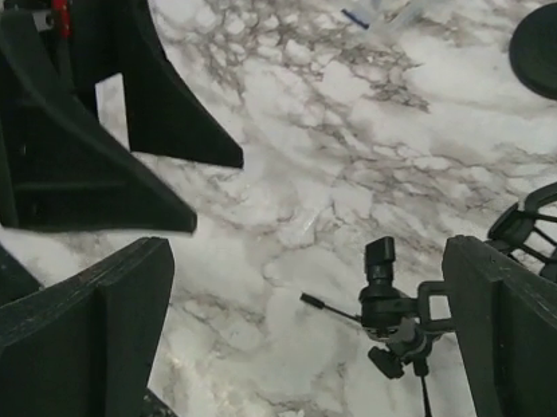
Input: If the camera turned toward the small tripod stand at <397, 321> and badly overshot, from which edge of the view would the small tripod stand at <397, 321> leave, right or left?
Output: Left
Input: If you were moving the small tripod stand at <397, 321> instead, would you move it right or left, as the camera sees it, to put it dead centre?
Output: Left
